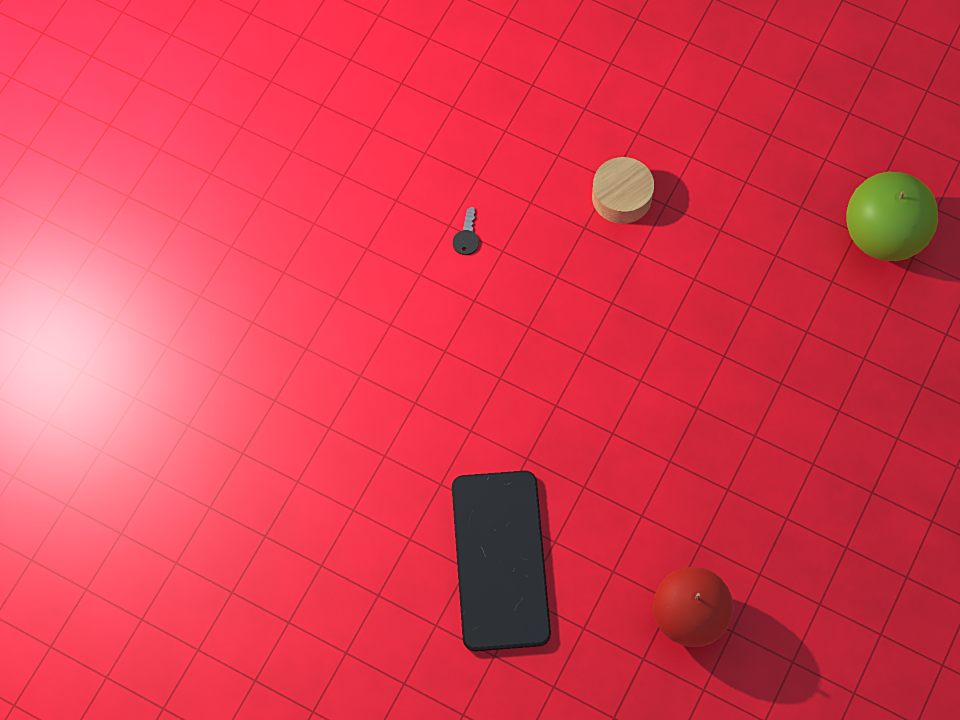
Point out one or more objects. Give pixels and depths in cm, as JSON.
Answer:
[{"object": "cylinder", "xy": [622, 190], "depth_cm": 155.2}, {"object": "key", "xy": [466, 236], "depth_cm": 156.1}]

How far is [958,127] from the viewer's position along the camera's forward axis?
5.245 ft

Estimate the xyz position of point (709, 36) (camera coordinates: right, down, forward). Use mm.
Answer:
(211, -297, 1636)

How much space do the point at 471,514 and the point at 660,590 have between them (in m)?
0.170

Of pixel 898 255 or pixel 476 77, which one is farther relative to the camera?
pixel 476 77

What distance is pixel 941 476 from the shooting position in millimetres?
1478

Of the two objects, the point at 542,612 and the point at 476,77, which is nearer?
the point at 542,612

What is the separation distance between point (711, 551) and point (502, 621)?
0.182 metres

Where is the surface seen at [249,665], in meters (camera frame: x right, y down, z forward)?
(-0.185, 0.245, 1.427)

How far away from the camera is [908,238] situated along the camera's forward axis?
149.6 cm

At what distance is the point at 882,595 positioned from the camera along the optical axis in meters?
1.442

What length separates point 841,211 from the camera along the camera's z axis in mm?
1569

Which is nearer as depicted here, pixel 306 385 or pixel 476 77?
pixel 306 385

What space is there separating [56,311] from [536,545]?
465mm

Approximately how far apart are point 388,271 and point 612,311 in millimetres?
198

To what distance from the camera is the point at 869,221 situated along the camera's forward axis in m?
1.500

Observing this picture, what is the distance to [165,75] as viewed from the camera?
64.07 inches

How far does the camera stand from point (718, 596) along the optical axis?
138.8 cm
